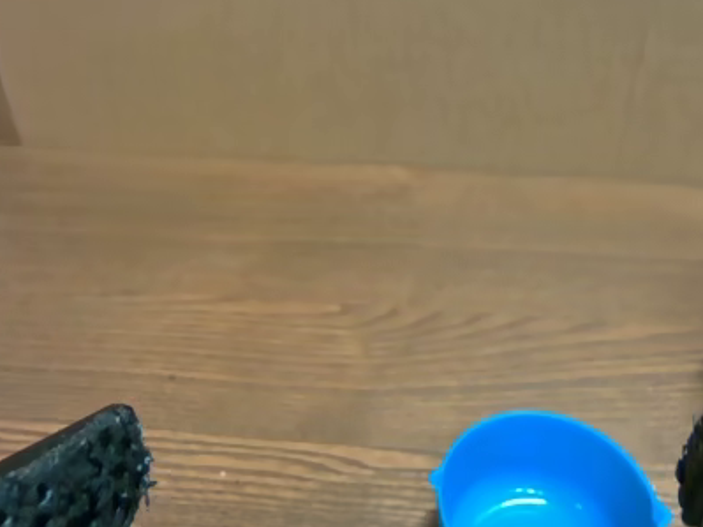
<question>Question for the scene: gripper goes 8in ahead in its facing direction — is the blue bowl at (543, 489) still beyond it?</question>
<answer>no</answer>
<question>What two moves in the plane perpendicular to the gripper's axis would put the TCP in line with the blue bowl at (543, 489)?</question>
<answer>The gripper should go 5.5cm right and 15.3cm down.</answer>
